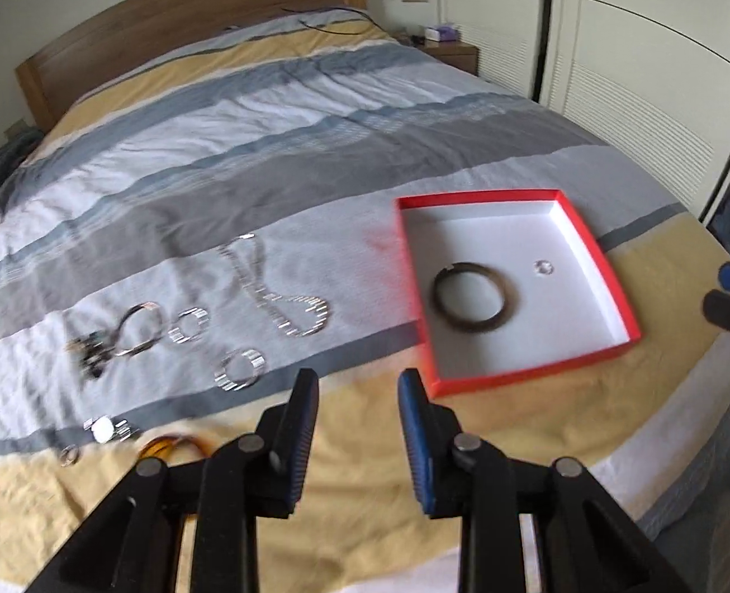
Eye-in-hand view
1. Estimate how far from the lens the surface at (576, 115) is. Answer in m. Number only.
1.085
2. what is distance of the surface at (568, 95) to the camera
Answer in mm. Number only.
1071
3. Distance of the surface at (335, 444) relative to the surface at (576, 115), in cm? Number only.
150.6
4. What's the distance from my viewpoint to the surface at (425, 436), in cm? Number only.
8.4
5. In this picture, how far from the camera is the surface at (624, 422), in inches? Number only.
8.8
